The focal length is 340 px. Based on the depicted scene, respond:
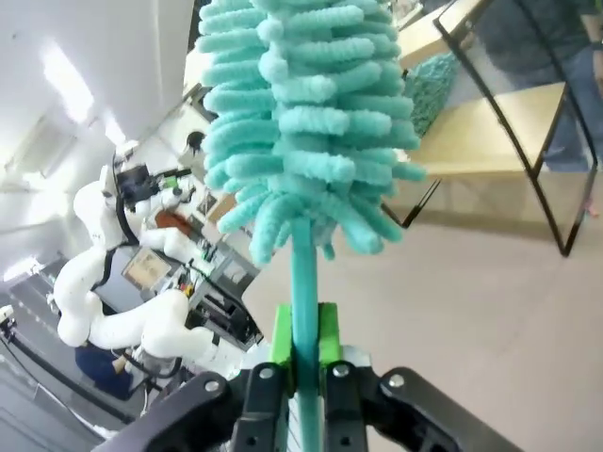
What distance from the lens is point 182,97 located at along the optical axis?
19.400ft

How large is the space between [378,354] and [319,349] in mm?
495

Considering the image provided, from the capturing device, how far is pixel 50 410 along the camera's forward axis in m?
2.764

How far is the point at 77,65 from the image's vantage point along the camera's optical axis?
2.084 meters

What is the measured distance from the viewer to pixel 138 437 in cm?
7.2

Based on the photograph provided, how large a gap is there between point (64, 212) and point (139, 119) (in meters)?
1.885

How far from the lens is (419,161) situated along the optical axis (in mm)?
551

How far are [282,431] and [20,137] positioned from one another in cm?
306.3

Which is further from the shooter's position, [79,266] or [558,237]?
[79,266]

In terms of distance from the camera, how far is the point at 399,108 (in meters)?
0.100

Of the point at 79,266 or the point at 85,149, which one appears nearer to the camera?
the point at 79,266

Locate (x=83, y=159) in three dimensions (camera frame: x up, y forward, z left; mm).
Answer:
(962, 3729, 2828)

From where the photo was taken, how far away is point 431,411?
7.9cm

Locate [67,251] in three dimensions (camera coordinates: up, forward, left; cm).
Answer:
(-34.7, 540.2, 443.2)

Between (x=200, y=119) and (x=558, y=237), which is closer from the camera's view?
(x=558, y=237)

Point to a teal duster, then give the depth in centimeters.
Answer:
(301, 122), 9.5 centimeters

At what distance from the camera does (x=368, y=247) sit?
10.5cm

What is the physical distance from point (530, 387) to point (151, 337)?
2.915ft
